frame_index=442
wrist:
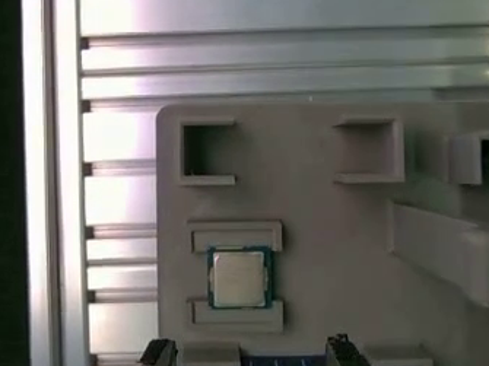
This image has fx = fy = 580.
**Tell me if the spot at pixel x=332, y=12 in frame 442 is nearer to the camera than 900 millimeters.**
yep

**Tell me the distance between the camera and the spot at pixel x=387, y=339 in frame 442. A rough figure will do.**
367 millimeters

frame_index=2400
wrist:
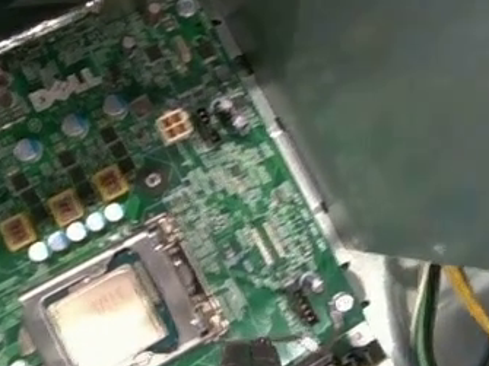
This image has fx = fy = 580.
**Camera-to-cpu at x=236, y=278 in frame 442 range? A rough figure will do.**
347 millimeters

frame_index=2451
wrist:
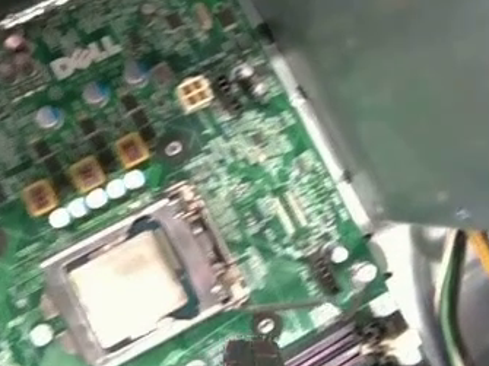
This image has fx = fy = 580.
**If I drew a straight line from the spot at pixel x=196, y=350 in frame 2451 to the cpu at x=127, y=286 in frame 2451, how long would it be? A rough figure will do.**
36 millimeters

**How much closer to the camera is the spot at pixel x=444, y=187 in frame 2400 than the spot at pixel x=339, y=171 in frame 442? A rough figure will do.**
209 millimeters

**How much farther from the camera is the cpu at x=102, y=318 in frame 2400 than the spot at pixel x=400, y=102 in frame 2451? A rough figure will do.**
43 millimeters

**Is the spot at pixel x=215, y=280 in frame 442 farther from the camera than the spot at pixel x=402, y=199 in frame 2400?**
yep

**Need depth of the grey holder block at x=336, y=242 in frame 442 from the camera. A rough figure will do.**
363 millimeters

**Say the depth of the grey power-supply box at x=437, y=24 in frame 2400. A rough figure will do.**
120 millimeters

